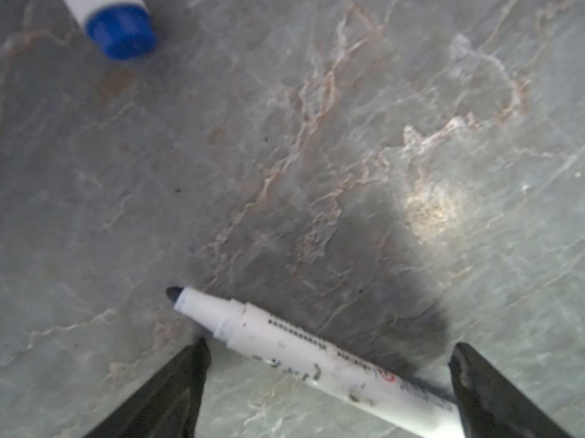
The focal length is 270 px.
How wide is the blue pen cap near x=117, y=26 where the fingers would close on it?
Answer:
about 13 millimetres
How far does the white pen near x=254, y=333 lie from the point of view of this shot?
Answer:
about 82 millimetres
